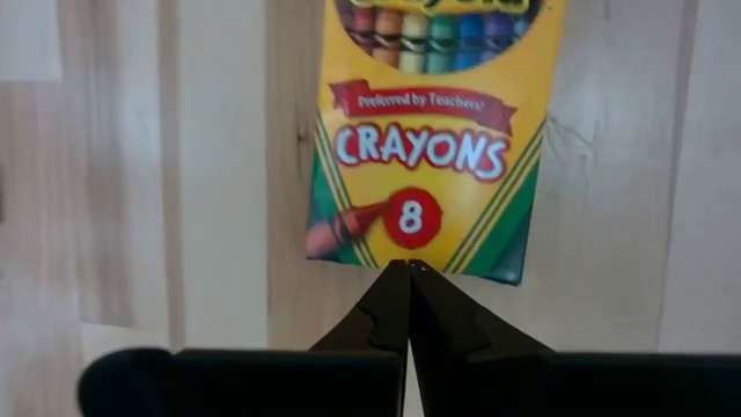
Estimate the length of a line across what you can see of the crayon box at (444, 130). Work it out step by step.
Physical size ≈ 6.8 cm
Opposite edges: (317, 115), (542, 142)
Size in pixels = sqrt((542 - 317)^2 + (142 - 115)^2) = 227 px
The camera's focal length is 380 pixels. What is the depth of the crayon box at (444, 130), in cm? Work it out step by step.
Depth = focal length * physical size / size in pixels = 380 * 6.8 / 227 = 11.4 cm
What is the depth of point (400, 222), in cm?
11.3
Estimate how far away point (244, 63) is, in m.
0.14
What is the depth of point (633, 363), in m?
0.03
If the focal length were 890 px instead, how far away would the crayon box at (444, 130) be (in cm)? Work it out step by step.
Depth = focal length * physical size / size in pixels = 890 * 6.8 / 227 = 26.7 cm
